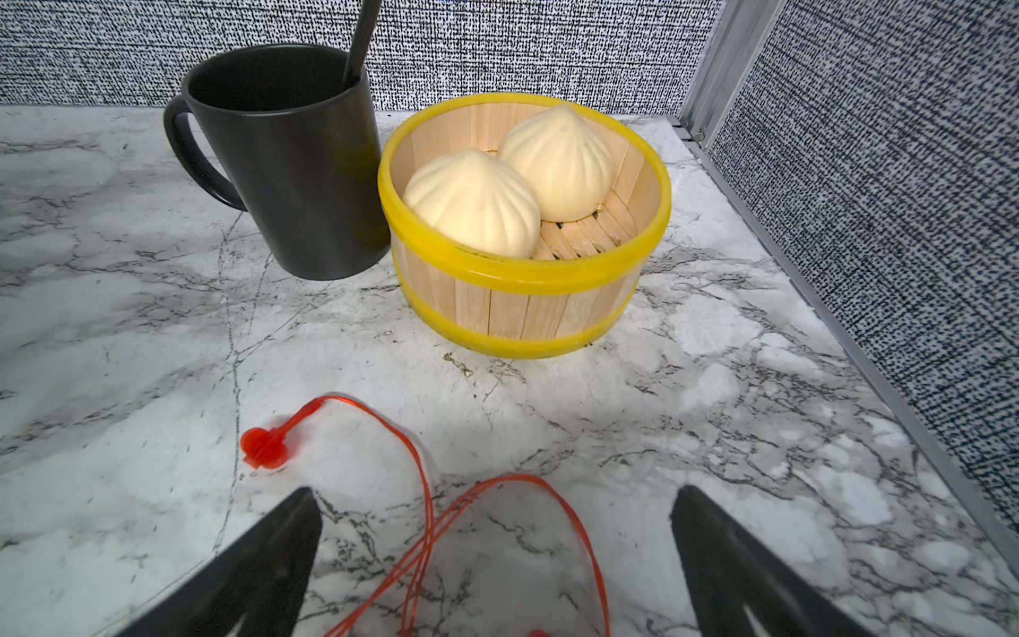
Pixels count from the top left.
### Quick one: depth of the black mug?
Options: 34.3 centimeters | 16.0 centimeters
16.0 centimeters

### What's the distance from my viewpoint to the yellow basket?
Options: 36.0 centimeters | 16.8 centimeters
16.8 centimeters

### the yellow basket, width
Options: 9.3 centimeters | 13.6 centimeters
13.6 centimeters

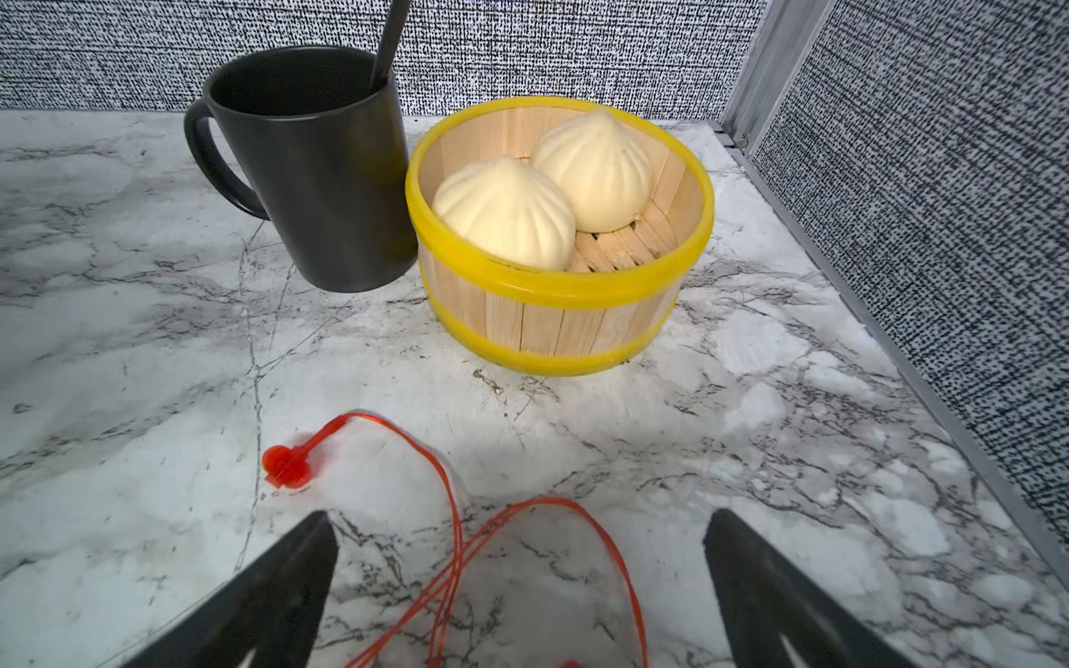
### Quick one: depth of the black mug?
Options: 9.3 centimeters | 26.8 centimeters | 15.8 centimeters | 45.5 centimeters
15.8 centimeters

### What's the distance from my viewpoint to the yellow steamer basket?
Options: 16.7 centimeters | 23.8 centimeters | 11.8 centimeters
16.7 centimeters

### the yellow steamer basket, width
Options: 13.6 centimeters | 25.5 centimeters
13.6 centimeters

